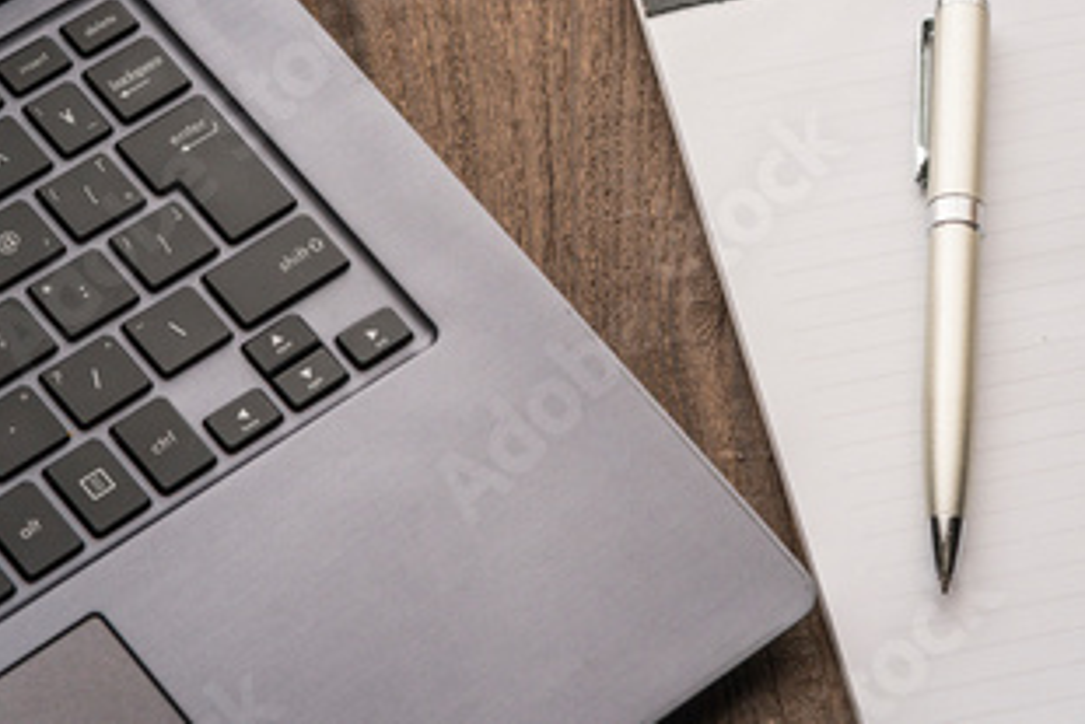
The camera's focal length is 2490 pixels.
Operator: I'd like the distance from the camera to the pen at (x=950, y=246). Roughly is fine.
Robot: 22in
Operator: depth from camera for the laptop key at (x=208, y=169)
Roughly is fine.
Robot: 21in
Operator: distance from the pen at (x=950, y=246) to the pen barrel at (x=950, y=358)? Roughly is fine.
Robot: 1in
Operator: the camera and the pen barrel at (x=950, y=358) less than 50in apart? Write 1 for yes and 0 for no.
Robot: 1
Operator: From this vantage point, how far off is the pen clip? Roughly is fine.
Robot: 22in
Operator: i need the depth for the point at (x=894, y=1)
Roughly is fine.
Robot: 23in
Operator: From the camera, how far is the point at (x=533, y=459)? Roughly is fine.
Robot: 20in
